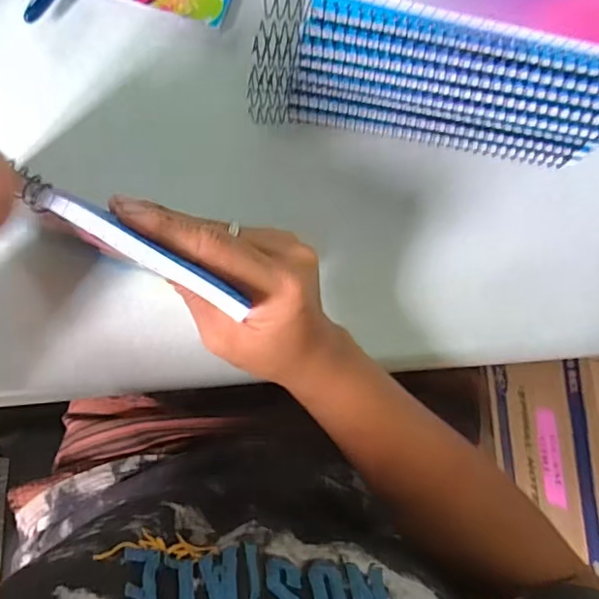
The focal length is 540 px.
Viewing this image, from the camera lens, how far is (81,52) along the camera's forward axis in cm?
35.7

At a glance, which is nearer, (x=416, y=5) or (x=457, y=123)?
(x=416, y=5)

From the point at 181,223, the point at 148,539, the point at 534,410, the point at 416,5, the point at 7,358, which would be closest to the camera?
the point at 181,223

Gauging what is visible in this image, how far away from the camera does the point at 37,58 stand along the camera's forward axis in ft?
1.148

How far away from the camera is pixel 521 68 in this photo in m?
0.311

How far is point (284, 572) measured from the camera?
26.3cm

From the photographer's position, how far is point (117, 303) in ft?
1.138

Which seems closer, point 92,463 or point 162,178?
point 162,178

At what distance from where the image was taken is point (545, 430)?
34.59 inches

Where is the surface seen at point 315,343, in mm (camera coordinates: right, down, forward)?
(5, 21, 268)

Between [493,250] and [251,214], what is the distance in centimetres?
16.7

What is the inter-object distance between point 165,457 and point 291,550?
18.3 cm

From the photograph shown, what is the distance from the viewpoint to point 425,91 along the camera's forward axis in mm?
337

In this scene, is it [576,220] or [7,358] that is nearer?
[7,358]

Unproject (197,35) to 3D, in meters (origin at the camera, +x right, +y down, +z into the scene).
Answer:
(-0.074, -0.182, 0.365)

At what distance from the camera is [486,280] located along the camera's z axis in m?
0.385

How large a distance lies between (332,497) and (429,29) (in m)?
0.321

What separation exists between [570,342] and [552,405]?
0.515 m

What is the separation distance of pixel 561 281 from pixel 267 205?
0.672ft

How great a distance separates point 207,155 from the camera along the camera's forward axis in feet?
1.219

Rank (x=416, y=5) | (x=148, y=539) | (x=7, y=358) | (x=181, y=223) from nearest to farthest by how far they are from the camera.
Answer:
(x=181, y=223) < (x=148, y=539) < (x=416, y=5) < (x=7, y=358)

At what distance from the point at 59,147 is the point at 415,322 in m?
0.269

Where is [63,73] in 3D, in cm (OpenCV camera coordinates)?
(-16.6, -15.7, 35.4)
